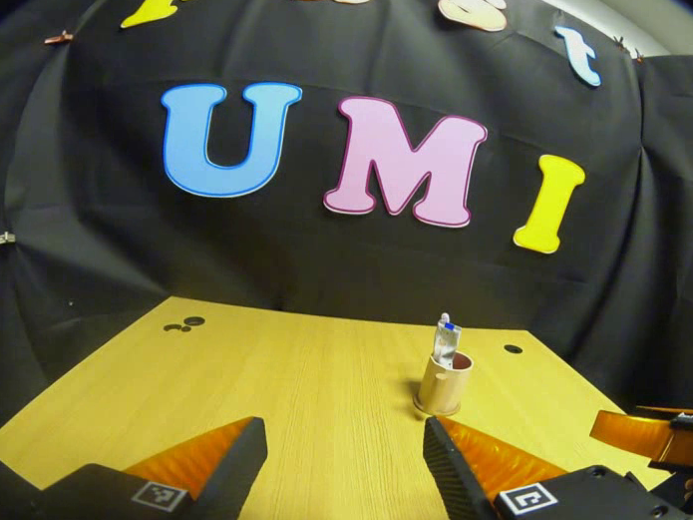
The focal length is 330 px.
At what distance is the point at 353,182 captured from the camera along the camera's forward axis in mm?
678

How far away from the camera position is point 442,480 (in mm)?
98

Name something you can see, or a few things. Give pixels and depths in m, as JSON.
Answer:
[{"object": "coaster", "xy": [432, 409], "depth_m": 0.470}, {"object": "wooden bench", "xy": [311, 383], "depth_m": 0.540}, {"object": "toothpaste", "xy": [447, 341], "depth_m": 0.456}]

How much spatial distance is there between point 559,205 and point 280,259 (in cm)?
73.7

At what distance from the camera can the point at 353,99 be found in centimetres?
61.5

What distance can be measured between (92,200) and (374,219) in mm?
742

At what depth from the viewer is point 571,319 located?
0.812m

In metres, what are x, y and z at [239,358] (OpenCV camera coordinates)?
(-0.214, 0.221, 0.584)

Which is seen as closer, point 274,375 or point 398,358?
point 274,375

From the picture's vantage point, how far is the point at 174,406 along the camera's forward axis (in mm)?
406

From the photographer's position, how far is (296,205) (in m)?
0.698

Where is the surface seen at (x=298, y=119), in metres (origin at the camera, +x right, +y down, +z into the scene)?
(-0.103, -0.349, 0.629)

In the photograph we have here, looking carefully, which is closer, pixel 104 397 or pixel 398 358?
pixel 104 397

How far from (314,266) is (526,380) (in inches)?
23.06

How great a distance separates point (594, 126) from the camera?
614 millimetres

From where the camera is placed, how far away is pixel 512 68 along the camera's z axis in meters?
0.573

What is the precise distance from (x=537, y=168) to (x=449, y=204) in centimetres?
27.1

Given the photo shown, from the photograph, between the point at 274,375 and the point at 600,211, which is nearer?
the point at 274,375
